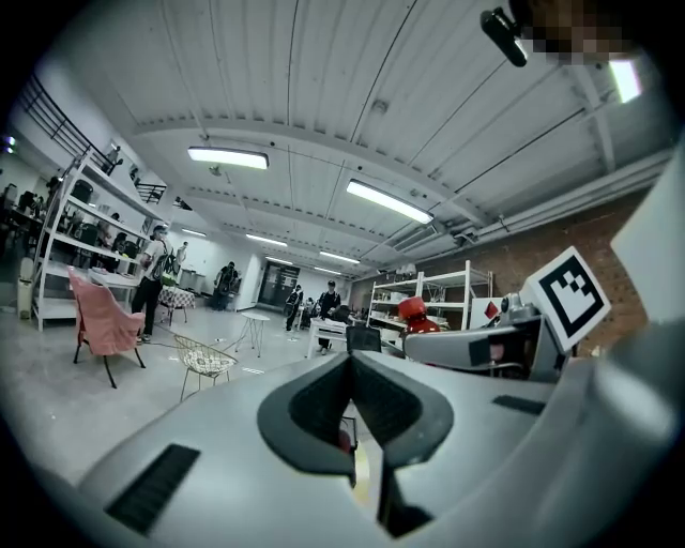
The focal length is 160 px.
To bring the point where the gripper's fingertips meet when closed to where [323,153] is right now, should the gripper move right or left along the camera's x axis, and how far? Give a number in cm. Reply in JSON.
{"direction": "left", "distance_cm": 27.3}

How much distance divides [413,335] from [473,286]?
2924 millimetres

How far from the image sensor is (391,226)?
10.423 feet

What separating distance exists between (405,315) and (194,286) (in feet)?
20.123

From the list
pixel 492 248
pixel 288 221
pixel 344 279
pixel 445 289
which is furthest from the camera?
pixel 344 279

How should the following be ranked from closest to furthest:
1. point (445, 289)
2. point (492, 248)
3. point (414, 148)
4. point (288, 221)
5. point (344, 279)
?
point (414, 148) → point (492, 248) → point (445, 289) → point (288, 221) → point (344, 279)

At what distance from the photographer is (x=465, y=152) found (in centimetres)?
126.4

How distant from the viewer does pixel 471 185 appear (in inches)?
63.35

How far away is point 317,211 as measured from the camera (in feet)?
10.399

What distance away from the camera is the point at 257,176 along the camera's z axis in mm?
2290

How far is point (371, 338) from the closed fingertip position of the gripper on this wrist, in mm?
1925

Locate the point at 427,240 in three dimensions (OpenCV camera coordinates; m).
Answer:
(1.595, -0.616, 2.898)

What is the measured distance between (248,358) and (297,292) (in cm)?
236.0

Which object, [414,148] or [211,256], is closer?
[414,148]

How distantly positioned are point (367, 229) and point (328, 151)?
2.156 m

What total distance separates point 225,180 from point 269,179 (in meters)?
1.024

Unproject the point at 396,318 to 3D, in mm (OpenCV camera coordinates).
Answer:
(1107, 999, 3314)

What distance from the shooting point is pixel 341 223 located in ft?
11.332

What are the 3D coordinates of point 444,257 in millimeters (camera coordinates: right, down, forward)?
(2098, -309, 3085)

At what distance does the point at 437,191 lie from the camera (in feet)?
5.784

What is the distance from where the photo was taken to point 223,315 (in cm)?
391.2

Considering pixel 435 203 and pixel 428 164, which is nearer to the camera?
pixel 428 164

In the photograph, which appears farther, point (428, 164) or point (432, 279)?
point (432, 279)

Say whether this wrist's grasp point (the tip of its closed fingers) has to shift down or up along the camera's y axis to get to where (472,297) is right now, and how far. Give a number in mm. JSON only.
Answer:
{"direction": "down", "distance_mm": 279}

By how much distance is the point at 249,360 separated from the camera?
213.0cm

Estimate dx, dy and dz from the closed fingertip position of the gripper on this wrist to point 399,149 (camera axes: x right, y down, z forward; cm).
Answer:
(60.3, -142.8, 139.1)

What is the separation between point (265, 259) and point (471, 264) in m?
5.441
